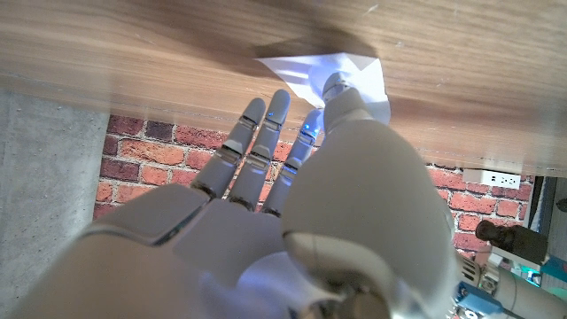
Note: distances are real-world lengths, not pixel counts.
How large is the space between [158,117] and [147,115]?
0.086 ft

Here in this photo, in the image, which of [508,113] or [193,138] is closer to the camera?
[508,113]

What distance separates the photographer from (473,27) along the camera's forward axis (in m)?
0.083

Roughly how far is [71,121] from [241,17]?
0.795m

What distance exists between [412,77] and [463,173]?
801 millimetres

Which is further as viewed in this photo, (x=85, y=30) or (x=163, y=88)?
(x=163, y=88)

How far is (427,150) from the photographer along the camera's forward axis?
440 mm

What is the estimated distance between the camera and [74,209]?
2.108 ft

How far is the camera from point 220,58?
146 mm

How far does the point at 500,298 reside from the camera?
168mm

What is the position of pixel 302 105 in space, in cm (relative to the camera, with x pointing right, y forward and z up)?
(1.8, 23.6, 6.7)

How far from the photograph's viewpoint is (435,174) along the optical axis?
28.32 inches

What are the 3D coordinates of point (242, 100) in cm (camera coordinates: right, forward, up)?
(-5.7, 24.9, 7.7)

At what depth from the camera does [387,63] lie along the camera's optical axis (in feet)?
0.392

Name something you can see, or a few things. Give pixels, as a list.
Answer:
- folded paper (361,81)

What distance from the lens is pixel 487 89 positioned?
0.436ft

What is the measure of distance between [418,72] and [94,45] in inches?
9.38

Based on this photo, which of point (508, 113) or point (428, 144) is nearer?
point (508, 113)
